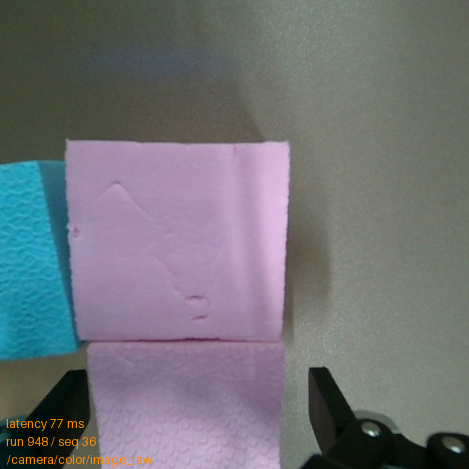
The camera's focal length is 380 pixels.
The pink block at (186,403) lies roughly 4.6 cm from the fingertips.
